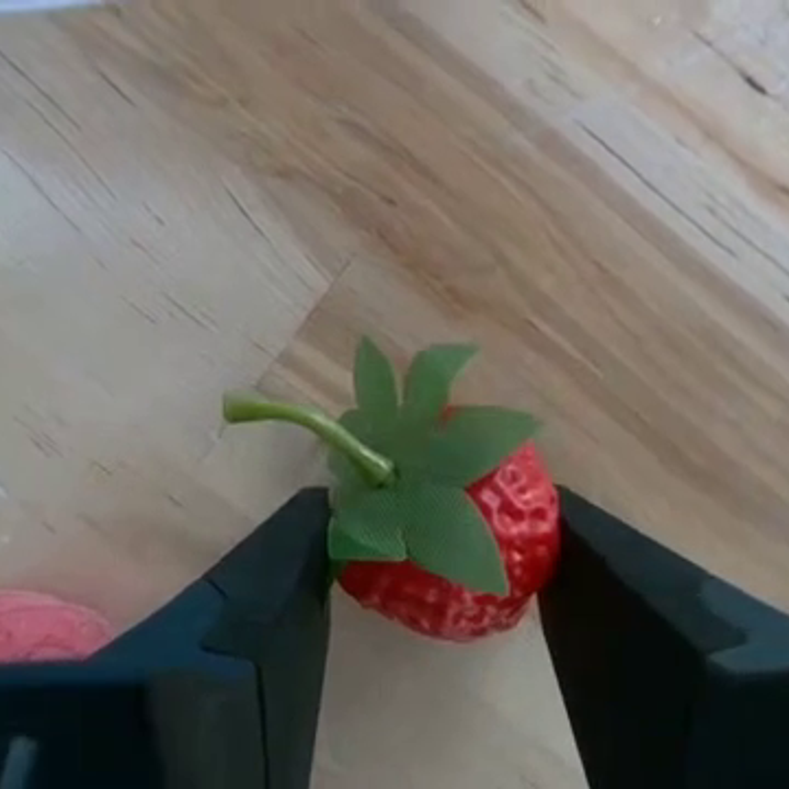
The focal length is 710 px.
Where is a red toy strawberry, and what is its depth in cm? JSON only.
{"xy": [443, 500], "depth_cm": 8.9}
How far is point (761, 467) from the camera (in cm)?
10.9
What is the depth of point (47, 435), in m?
0.11
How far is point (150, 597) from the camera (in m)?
0.12
